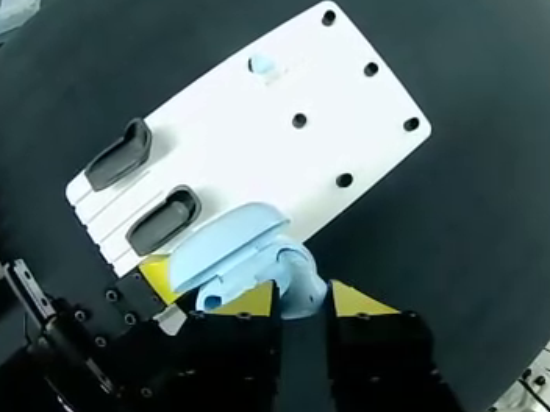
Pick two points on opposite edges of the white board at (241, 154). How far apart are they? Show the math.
True size ≈ 15.8 cm
Endpoints: (191, 84), (303, 240)
Size in pixels = √((303 − 191)² + (240 − 84)²) = 192 px
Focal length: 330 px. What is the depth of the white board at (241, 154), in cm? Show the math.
Distance from the camera = focal length × true size ÷ size in pixels = 330 × 15.8 ÷ 192 = 27.2 cm
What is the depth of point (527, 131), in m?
0.322
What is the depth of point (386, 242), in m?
0.279
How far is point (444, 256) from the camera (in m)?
0.288
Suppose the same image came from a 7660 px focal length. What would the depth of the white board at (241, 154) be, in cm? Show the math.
Distance from the camera = focal length × true size ÷ size in pixels = 7660 × 15.8 ÷ 192 = 630.4 cm
